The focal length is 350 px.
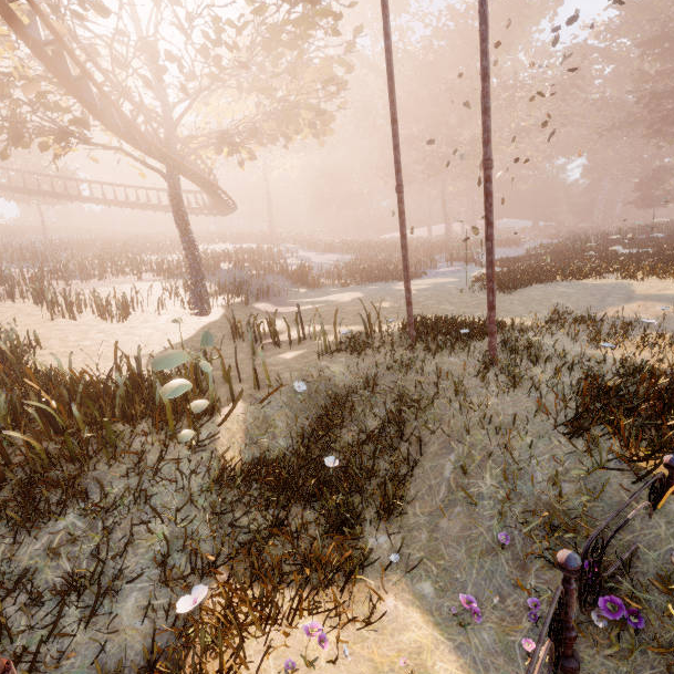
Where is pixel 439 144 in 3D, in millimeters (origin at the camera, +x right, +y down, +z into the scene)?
(13084, -24439, 44364)

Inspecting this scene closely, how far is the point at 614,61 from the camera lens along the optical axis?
173 ft

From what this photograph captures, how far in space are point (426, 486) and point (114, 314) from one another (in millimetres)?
15628

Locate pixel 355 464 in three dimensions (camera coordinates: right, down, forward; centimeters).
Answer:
(31, 203, 569)

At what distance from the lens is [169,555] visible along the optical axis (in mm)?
4176

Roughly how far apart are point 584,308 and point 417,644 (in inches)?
469

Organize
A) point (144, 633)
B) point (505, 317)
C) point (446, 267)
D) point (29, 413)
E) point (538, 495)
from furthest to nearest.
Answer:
1. point (446, 267)
2. point (505, 317)
3. point (29, 413)
4. point (538, 495)
5. point (144, 633)

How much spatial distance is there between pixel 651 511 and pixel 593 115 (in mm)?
71344

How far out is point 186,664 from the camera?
3.53 metres

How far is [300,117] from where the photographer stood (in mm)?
17713

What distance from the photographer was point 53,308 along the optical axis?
15274 millimetres

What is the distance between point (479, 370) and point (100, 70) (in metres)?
15.2

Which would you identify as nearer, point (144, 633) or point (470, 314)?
point (144, 633)

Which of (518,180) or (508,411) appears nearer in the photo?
(508,411)

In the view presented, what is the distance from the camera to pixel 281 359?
9564 millimetres

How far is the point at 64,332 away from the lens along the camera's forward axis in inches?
530

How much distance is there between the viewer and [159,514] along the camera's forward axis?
445cm

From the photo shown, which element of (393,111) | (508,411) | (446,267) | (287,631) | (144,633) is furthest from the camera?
(446,267)

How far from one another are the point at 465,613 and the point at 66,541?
14.4ft

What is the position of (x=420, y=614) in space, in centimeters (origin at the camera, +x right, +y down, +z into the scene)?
(88, 294, 378)

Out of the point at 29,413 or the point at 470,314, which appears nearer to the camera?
the point at 29,413

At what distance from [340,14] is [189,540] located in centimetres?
1575

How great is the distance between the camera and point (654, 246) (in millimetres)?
22242
